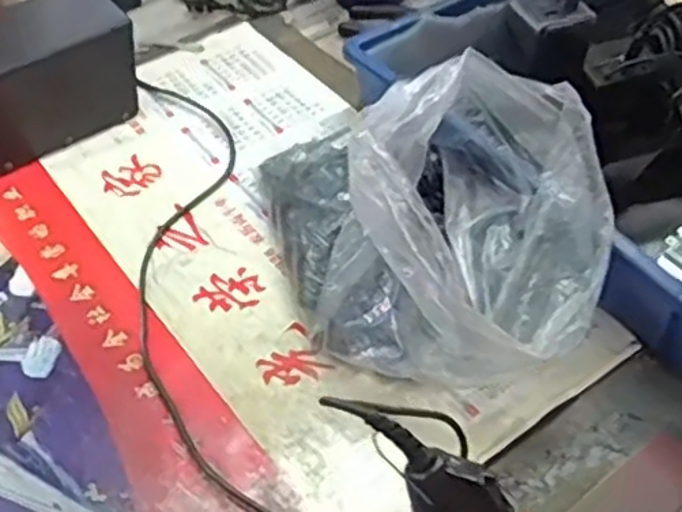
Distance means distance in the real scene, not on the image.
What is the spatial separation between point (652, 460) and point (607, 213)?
163 millimetres

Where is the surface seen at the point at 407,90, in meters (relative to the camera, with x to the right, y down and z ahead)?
(0.046, -0.115, 0.561)

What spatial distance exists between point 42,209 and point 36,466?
245 mm

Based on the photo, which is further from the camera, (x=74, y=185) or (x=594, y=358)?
(x=74, y=185)

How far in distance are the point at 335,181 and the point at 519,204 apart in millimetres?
137

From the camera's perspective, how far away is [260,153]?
72.3cm

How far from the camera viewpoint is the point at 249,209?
67.7cm

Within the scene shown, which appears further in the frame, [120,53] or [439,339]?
[120,53]

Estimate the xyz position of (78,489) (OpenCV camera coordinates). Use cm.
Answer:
(-16.9, 15.0, 50.1)

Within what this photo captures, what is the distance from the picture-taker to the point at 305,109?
0.772m

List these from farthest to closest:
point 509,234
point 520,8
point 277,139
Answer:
point 277,139
point 520,8
point 509,234

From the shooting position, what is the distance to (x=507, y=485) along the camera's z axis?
1.692 feet

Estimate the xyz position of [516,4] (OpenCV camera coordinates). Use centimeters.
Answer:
(14.0, -20.1, 65.1)

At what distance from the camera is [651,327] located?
0.560m

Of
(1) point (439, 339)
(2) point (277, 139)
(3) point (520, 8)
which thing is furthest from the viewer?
(2) point (277, 139)

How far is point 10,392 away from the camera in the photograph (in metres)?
0.548

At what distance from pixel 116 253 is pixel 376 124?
238 millimetres

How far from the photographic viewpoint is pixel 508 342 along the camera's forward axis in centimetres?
50.0

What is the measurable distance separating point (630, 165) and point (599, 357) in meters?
0.153

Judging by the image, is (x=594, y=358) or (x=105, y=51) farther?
(x=105, y=51)

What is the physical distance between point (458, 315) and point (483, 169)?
0.162m

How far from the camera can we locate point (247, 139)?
73.4cm

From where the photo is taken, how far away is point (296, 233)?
24.13 inches
